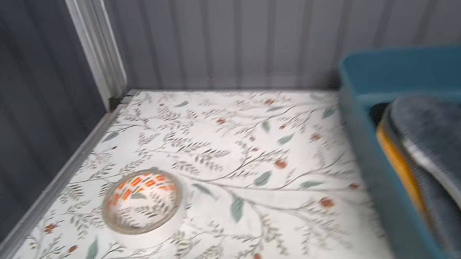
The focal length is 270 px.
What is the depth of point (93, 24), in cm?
51.0
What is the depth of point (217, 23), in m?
0.472
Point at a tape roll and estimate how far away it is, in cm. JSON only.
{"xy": [145, 203], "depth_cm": 31.8}
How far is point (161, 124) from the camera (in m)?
0.435
